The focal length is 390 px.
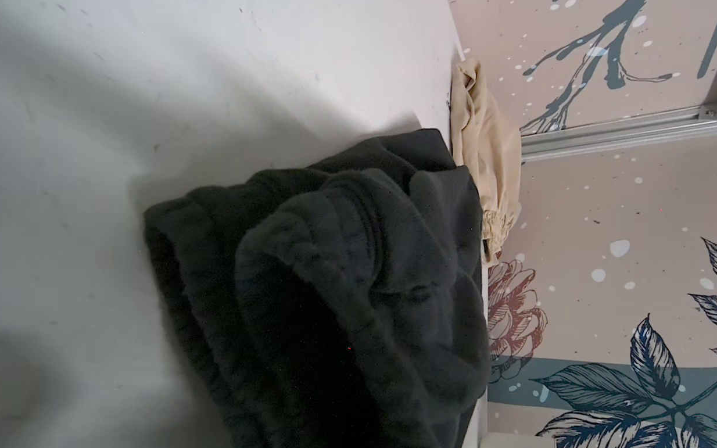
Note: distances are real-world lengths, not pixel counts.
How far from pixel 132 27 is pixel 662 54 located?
31.08 inches

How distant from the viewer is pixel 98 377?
0.374 ft

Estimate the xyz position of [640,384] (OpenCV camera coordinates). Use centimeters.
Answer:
(48.1, 25.7, 65.7)

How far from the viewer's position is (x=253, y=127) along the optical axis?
18.5cm

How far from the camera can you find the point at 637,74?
69.6 centimetres

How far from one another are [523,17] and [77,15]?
64.2 centimetres

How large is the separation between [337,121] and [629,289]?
2.294 ft

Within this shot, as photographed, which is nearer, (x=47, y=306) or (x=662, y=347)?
(x=47, y=306)

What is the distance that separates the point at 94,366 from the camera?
0.113 meters

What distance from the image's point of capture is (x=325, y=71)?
0.822 feet

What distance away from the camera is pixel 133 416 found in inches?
4.81

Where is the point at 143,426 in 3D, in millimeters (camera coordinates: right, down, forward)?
(-71, 63, 125)

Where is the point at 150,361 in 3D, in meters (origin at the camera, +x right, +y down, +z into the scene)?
(-0.071, 0.044, 0.129)

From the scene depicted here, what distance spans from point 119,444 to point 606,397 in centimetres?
78.5

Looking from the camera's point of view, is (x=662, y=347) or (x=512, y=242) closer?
(x=662, y=347)

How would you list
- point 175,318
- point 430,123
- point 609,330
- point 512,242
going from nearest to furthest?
1. point 175,318
2. point 430,123
3. point 609,330
4. point 512,242

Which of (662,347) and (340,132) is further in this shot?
(662,347)

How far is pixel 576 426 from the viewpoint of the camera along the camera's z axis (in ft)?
2.232

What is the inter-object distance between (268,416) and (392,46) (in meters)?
0.319

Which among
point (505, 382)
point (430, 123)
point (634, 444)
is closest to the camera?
point (430, 123)

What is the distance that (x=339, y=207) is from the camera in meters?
0.129

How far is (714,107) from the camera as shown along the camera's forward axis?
729 mm

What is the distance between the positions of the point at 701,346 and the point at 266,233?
808 millimetres
